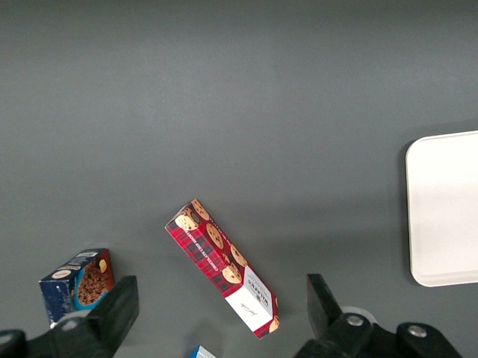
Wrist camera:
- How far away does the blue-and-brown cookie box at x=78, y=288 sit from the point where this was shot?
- 17.2 in
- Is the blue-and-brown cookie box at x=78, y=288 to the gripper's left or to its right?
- left
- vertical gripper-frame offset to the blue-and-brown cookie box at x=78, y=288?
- 6.0 in down
